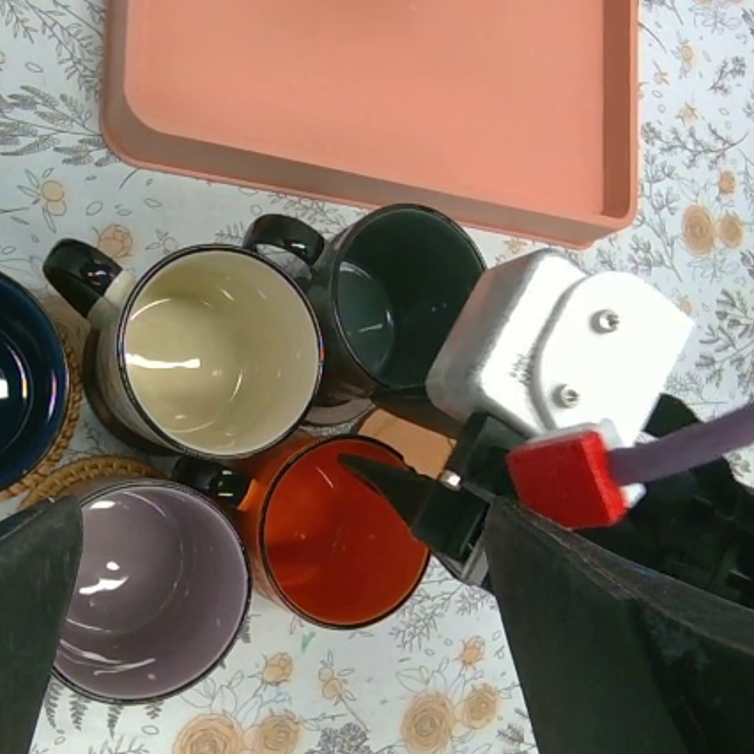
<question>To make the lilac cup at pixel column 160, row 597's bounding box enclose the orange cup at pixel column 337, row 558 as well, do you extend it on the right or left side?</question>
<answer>right</answer>
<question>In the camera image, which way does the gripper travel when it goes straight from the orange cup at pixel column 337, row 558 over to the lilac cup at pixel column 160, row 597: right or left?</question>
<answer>left</answer>
